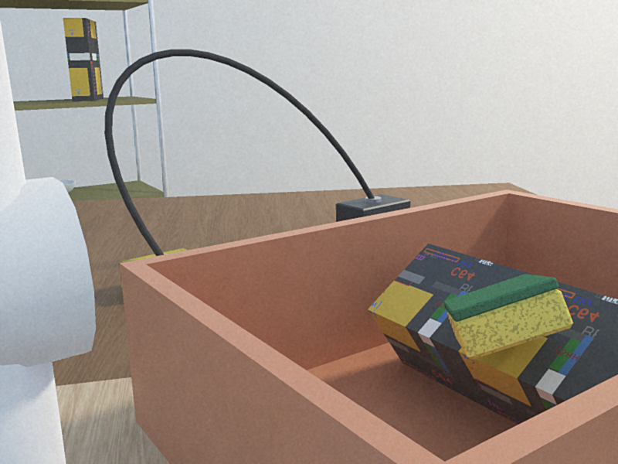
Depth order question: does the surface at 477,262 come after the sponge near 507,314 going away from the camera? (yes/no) yes
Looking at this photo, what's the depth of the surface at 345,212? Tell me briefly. I'd estimate 0.913 m.
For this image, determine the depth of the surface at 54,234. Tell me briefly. Its depth is about 0.210 m.
